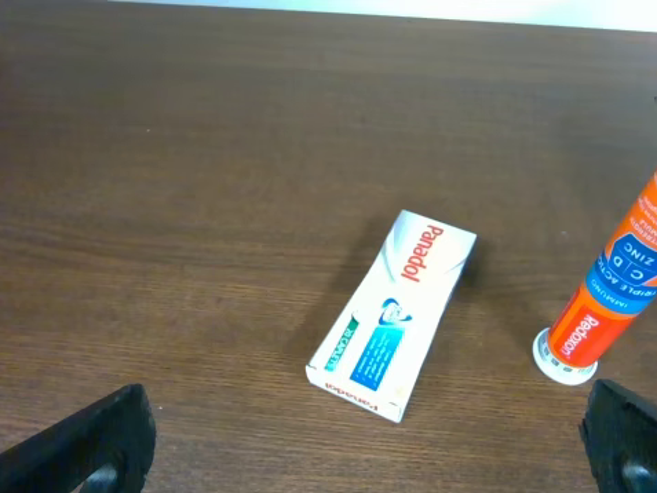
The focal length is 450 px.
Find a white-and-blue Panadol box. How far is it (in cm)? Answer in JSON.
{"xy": [367, 360], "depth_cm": 21.6}
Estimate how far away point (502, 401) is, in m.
0.23
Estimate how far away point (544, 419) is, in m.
0.23
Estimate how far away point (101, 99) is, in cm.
41.5
